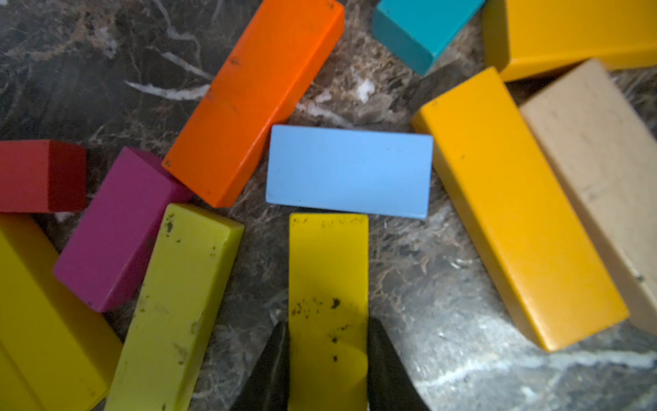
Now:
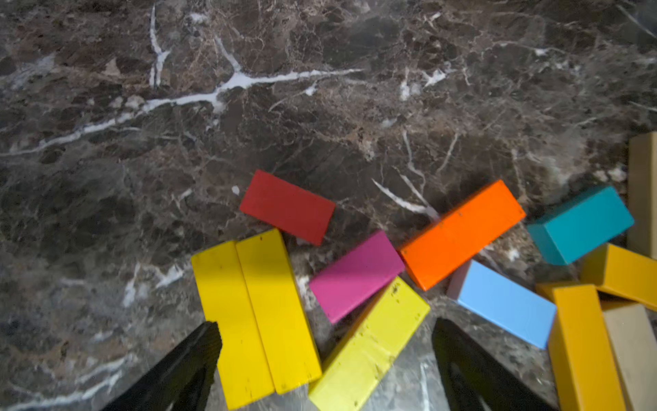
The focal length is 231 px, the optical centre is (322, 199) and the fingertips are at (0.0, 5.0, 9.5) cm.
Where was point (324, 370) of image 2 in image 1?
[110, 379]
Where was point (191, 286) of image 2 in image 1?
out of view
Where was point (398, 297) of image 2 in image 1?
[177, 234]
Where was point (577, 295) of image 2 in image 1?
[463, 96]
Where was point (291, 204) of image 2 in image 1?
out of view
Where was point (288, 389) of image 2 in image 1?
out of view
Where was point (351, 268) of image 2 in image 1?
[99, 224]
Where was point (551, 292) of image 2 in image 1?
[420, 116]
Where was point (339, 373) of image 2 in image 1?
[131, 375]
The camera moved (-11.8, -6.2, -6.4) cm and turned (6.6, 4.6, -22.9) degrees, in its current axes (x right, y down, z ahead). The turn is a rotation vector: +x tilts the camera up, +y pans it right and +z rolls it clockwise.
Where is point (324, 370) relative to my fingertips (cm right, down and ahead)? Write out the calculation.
In image 1: (110, 379)
Lens distortion: small
Corrected for the turn = (110, 379) rotated by (-6.6, -4.6, 22.9) degrees = (-19, 322)
Disparity in x = -19 - 324 = -343 px
Pixels from centre = -19 - 322 = -341 px
Depth = (focal length * move right - pixels from centre * move ahead) / disparity = (231 * (-11.8) - (-341) * (-6.4)) / (-343) = (-2725.8 - 2182.4) / (-343) = -4908.2 / (-343) = 14.3 cm
Right of the camera: about 0.1 cm
Down from the camera: about 9.9 cm
From the fingertips = (right, down, depth) - fingertips = (0.1, 9.9, 14.3) - (0.0, 5.0, 9.5) = (0.1, 4.9, 4.8) cm
Between the fingers? no
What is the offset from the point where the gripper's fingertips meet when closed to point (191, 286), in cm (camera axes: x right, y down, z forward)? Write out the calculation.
In image 1: out of view, so can't triangulate
Depth: about 16.2 cm
Right of the camera: about -9.2 cm
Down from the camera: about 5.7 cm
From the fingertips = (right, down, depth) - fingertips = (-9.2, 5.7, 16.2) - (0.0, 5.0, 9.5) = (-9.2, 0.7, 6.7) cm
Between the fingers? no
